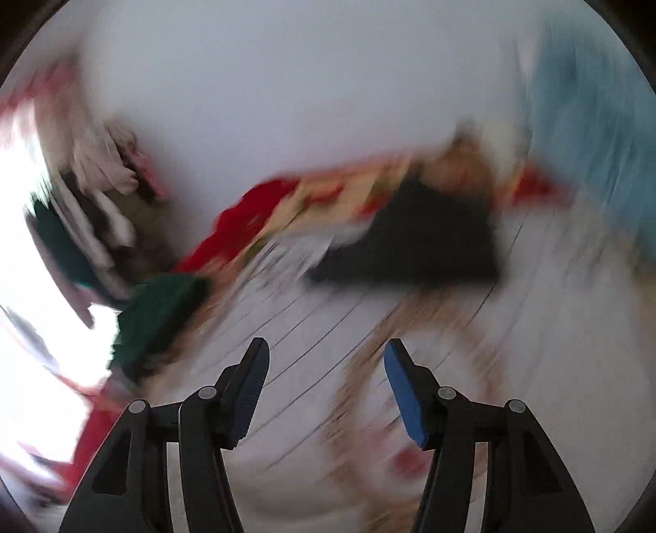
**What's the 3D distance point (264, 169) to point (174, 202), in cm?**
Looks like 72.8 centimetres.

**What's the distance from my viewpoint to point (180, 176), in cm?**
Roughly 118.1 centimetres.

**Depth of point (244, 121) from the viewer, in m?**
Estimated at 0.879 metres.

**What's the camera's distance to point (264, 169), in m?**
Approximately 1.023 metres.

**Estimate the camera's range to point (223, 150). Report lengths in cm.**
100.8 centimetres.

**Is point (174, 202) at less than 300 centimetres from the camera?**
Yes

